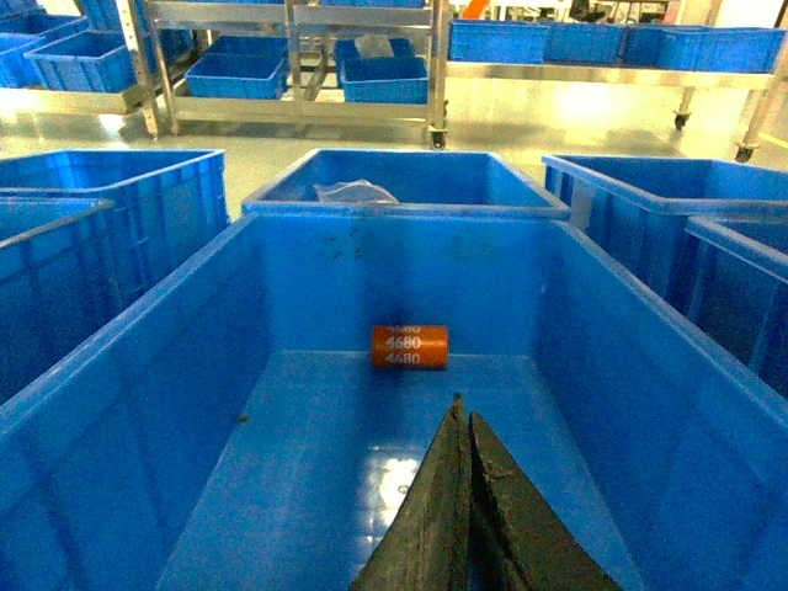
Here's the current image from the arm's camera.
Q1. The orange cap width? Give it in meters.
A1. I'd put it at 0.043 m.

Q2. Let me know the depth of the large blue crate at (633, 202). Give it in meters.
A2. Estimated at 0.572 m.

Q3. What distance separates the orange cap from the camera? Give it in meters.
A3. It's about 0.502 m away.

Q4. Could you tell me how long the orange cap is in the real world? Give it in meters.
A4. 0.077 m.

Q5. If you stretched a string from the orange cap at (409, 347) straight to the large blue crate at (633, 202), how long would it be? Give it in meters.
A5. They're about 0.317 m apart.

